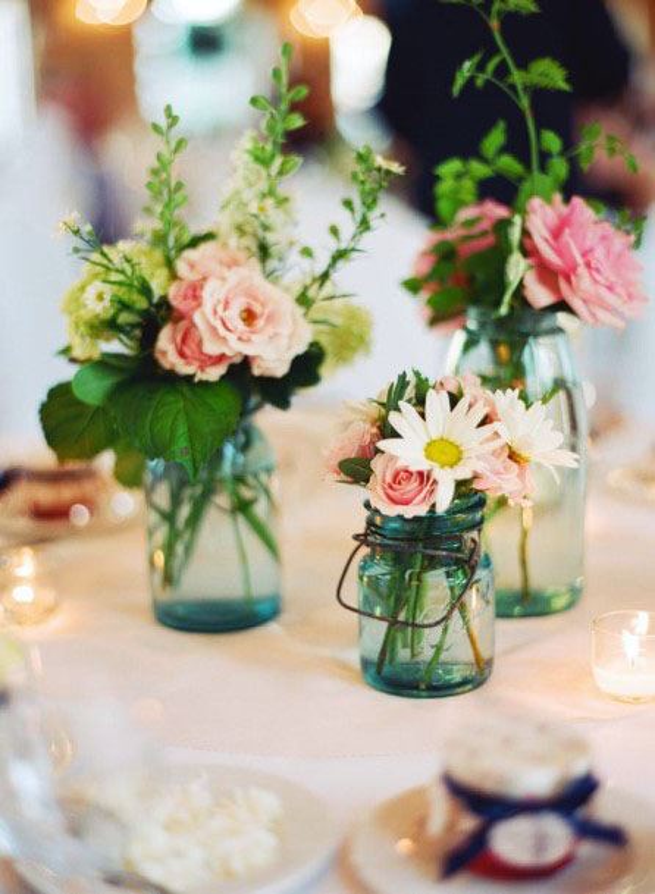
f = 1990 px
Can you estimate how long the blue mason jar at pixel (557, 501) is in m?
0.21m

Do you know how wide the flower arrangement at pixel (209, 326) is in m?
0.20m

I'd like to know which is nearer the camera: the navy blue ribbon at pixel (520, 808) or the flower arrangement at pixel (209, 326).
The navy blue ribbon

